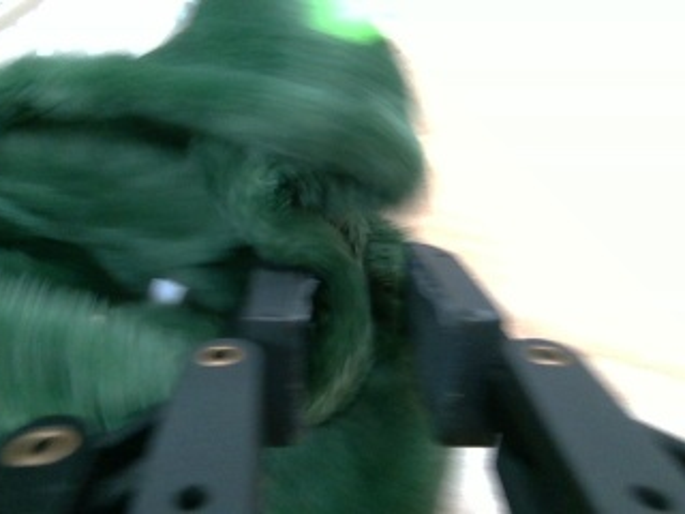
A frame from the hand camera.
[request] How far off is the point at (561, 161) from whoever took this picture, in cm? Digits only.
[reply] 21
[request] How far off is the point at (523, 176) from whoever took this picture, in cm? Digits only.
[reply] 21
[request] How far off is the point at (116, 367) from whoever took this picture, in cm? Digits only.
[reply] 9
[request] How far off is the point at (88, 202) from whoever took this picture, in cm? Digits only.
[reply] 10
[request] How far off is the point at (320, 339) from whoever took this picture, in cm? Digits only.
[reply] 10
